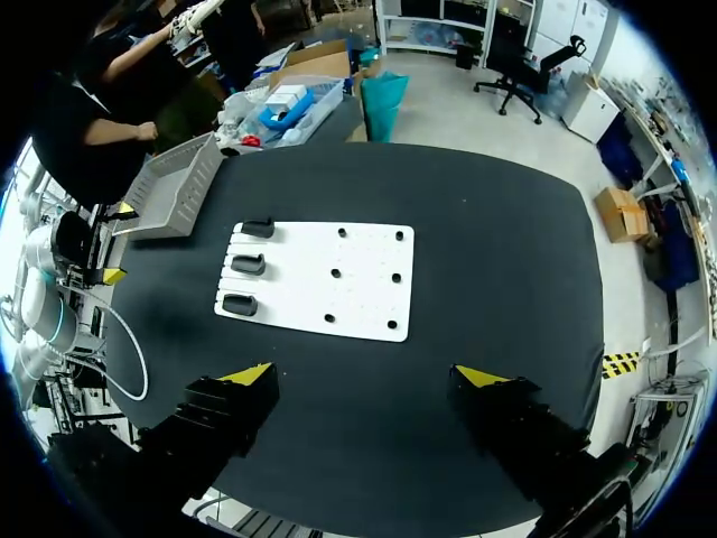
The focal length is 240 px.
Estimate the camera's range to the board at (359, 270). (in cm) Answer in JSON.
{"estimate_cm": 31.7}
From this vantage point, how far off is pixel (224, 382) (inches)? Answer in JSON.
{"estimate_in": 2.6}
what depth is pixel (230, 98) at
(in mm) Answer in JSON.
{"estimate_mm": 538}
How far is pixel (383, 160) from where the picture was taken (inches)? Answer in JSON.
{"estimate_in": 14.7}
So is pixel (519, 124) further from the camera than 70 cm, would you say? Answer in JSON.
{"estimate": true}
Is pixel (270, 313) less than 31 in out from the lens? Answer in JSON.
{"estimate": true}
